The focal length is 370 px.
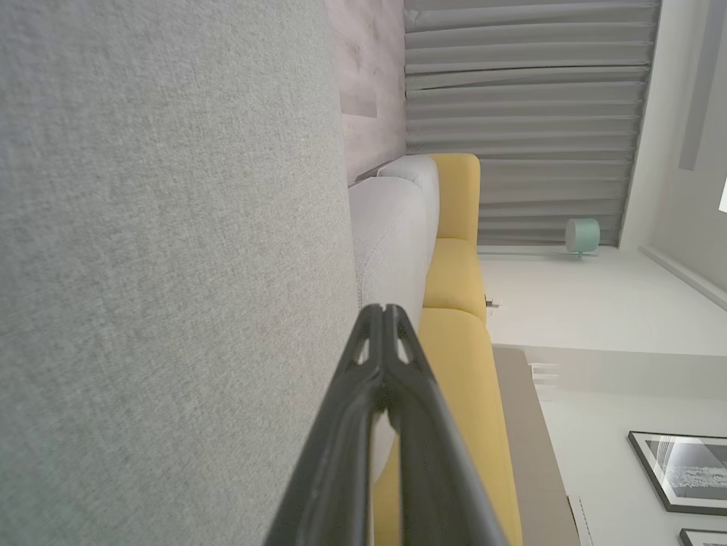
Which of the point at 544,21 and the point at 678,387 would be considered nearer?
the point at 678,387

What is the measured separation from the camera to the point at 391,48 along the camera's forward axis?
2.619m

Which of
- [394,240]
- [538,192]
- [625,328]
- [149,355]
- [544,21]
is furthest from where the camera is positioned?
[538,192]

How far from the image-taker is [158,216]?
5.49 inches

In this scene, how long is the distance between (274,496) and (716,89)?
12.622ft

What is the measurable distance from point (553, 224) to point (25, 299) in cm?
399.5

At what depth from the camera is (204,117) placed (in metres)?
0.164

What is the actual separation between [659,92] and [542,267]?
5.687 feet

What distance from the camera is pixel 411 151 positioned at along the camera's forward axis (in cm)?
357.8

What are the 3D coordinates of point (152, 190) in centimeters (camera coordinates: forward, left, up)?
(13.7, 7.6, 3.0)

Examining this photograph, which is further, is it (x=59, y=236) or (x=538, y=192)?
(x=538, y=192)

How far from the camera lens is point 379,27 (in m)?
2.252

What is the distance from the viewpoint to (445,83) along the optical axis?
10.866ft

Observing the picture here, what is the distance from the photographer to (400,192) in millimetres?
1255

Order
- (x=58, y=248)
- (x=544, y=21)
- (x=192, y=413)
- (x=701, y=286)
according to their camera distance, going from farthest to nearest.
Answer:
1. (x=544, y=21)
2. (x=701, y=286)
3. (x=192, y=413)
4. (x=58, y=248)

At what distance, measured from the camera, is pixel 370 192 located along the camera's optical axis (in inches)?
45.98

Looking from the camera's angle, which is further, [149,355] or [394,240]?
[394,240]

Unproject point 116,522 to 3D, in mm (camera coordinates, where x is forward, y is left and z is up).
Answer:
(122, 84, -85)

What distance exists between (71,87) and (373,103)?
2236mm

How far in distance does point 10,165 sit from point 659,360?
2.415 m

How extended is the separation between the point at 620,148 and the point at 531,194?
0.829m

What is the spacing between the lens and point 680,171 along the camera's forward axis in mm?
2931

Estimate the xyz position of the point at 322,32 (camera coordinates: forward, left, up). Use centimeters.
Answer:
(33.2, 3.5, 21.1)
